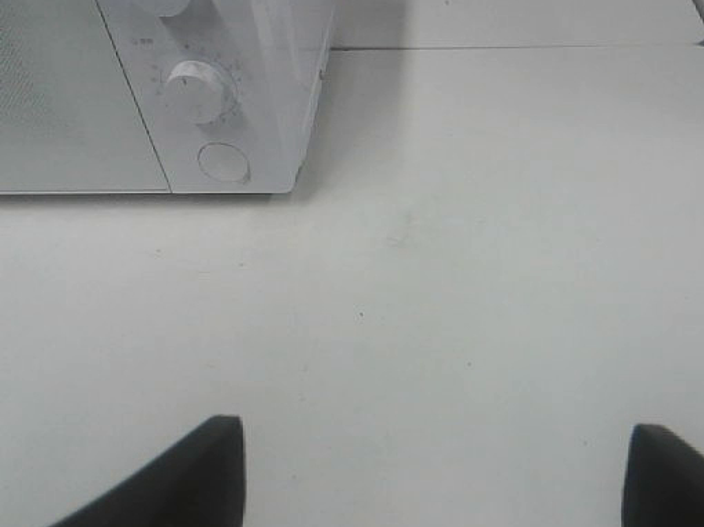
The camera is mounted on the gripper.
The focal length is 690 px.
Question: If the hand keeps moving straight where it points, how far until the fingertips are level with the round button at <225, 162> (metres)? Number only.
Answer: 0.395

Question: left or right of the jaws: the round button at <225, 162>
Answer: left

